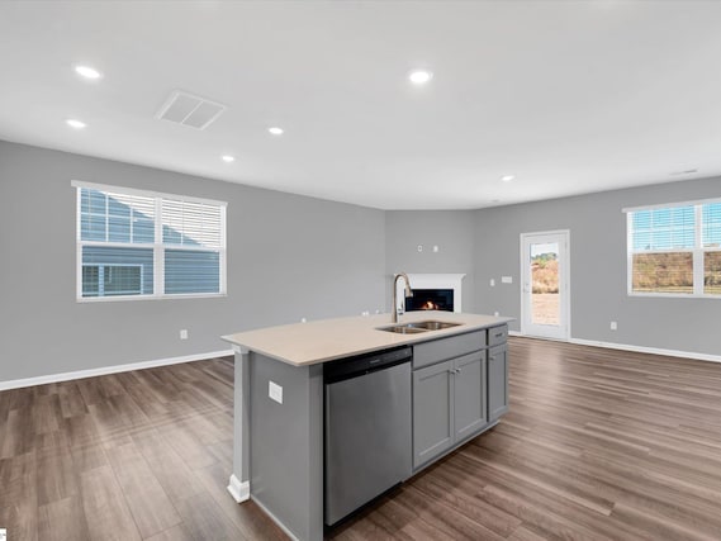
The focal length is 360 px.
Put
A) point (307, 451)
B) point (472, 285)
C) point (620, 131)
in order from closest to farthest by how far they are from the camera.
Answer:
point (307, 451) → point (620, 131) → point (472, 285)

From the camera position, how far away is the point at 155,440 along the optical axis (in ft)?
9.13

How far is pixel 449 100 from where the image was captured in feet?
9.20

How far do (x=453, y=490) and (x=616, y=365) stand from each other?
12.9 ft

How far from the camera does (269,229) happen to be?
19.6ft

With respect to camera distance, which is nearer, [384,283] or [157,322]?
[157,322]

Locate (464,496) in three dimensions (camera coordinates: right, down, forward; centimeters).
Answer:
(60, 130, 203)

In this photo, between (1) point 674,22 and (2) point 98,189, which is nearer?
(1) point 674,22

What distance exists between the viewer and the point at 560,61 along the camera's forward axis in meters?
2.25

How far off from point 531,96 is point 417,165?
1.95m

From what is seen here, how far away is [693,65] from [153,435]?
15.3ft

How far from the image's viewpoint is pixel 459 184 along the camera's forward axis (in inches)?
217

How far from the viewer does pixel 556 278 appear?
6.48 metres

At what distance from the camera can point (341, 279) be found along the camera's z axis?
7.06m

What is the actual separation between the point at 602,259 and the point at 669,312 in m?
1.21

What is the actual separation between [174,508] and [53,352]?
3303mm

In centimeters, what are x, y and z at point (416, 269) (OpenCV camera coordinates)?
(124, -3, 779)

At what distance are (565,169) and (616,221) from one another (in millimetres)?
1953

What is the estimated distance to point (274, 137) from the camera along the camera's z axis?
144 inches

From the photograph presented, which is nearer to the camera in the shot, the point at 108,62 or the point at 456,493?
the point at 456,493

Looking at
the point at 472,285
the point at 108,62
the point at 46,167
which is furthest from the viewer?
the point at 472,285

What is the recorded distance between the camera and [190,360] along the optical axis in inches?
201

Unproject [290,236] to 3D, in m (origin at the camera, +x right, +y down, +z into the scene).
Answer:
(-1.20, -0.60, 6.26)
